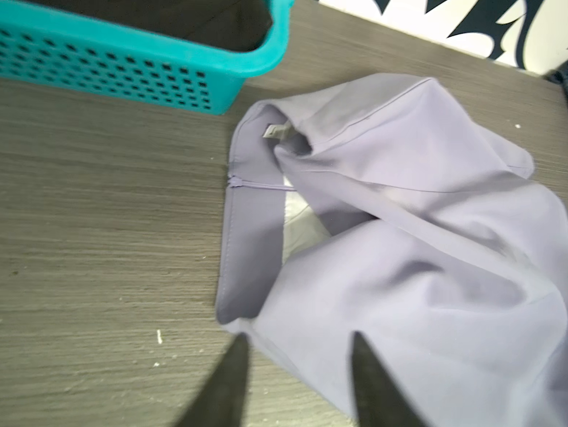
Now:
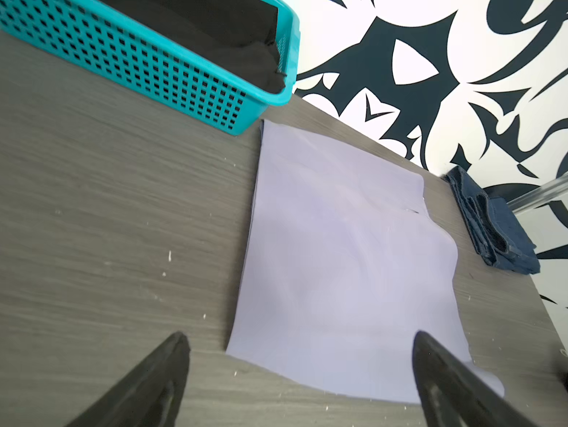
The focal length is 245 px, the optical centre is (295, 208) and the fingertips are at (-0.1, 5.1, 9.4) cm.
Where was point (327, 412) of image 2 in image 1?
out of view
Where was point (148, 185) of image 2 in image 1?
[110, 240]
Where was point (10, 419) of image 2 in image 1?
out of view
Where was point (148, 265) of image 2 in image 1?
[134, 358]
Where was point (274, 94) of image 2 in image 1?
[252, 52]
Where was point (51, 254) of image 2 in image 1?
[6, 382]
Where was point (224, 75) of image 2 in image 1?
[163, 51]
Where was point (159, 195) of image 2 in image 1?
[128, 251]
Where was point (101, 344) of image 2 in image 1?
out of view
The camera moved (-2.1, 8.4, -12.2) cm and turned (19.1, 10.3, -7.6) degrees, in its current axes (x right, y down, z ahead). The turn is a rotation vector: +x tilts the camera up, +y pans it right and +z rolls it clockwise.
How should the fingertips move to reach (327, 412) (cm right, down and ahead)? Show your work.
In image 1: out of view, so can't triangulate
Depth by eye ≈ 25.5 cm
Right of the camera ≈ 3.3 cm
Down from the camera ≈ 19.8 cm
Offset = (right, down, depth) − fingertips = (3.3, 19.8, 25.5) − (-0.1, 5.1, 9.4) = (3.4, 14.7, 16.1) cm
If I closed now, would that point be between the fingertips? no
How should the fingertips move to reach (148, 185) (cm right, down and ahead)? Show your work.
In image 1: (110, 240)
Lens distortion: small
Without the rotation = (110, 240) rotated by (-19.1, -10.3, 7.6) degrees = (-6, 308)
Parallax in x = -6 − 148 = -154 px
Pixels from centre = -6 − 295 = -301 px
Depth = (focal length × move right − pixels from centre × move ahead) / parallax = (245 × (-2.1) − (-301) × (-12.2)) / (-154) = (-514.5 − 3672.2) / (-154) = -4186.7 / (-154) = 27.2 cm
Right of the camera ≈ -16.4 cm
Down from the camera ≈ -2.4 cm
Offset = (right, down, depth) − fingertips = (-16.4, -2.4, 27.2) − (-0.1, 5.1, 9.4) = (-16.3, -7.5, 17.8) cm
If I closed now, would that point be between the fingertips? no
